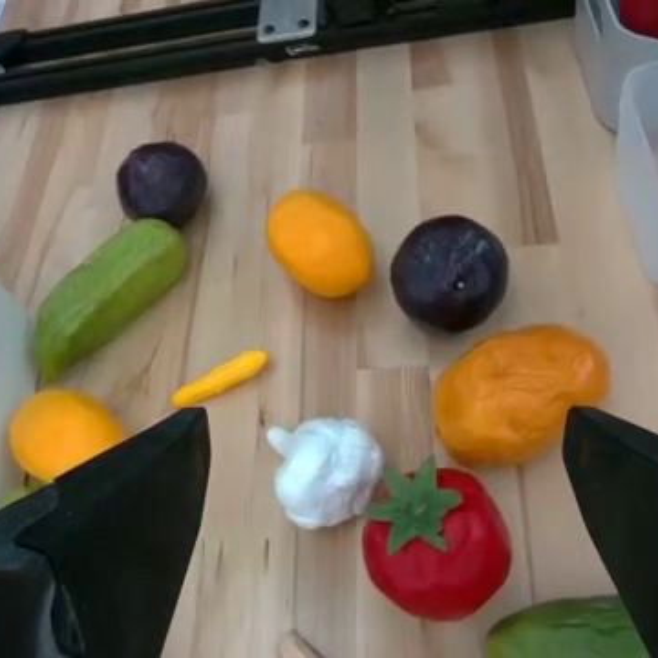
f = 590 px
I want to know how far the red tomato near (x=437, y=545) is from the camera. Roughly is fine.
0.25m from the camera.

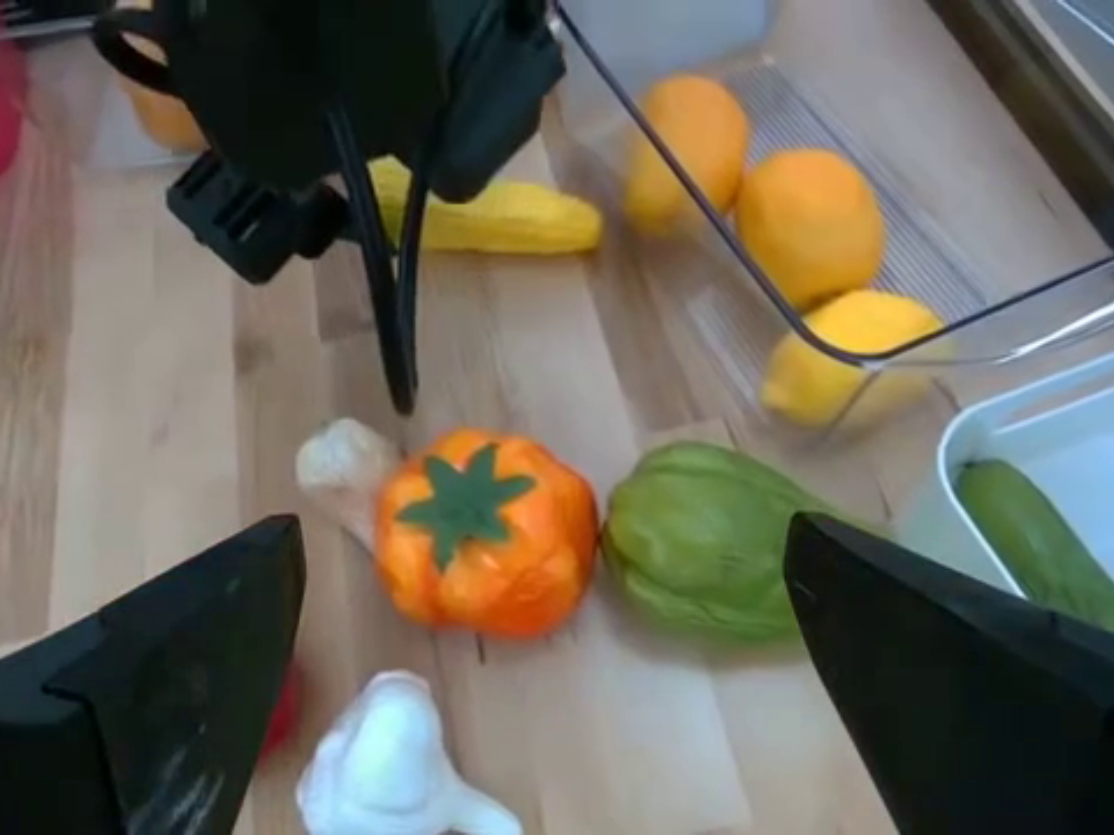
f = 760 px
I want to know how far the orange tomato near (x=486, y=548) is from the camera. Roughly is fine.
0.25m from the camera.

